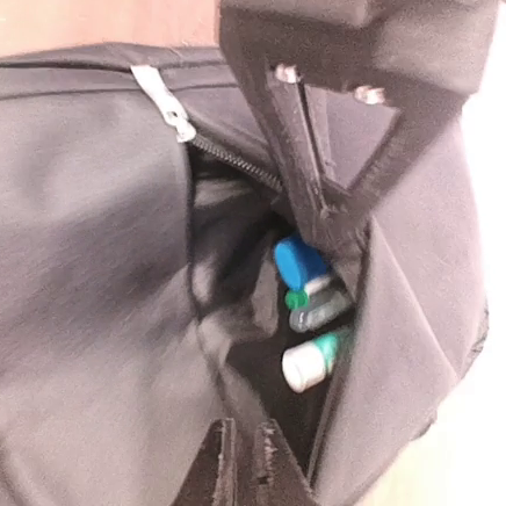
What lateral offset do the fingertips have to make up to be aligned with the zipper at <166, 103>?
Left 3.1 cm
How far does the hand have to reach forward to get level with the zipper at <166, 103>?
~9.7 cm
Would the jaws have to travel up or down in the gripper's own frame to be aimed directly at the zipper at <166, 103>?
Up
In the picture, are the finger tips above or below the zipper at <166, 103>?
Below
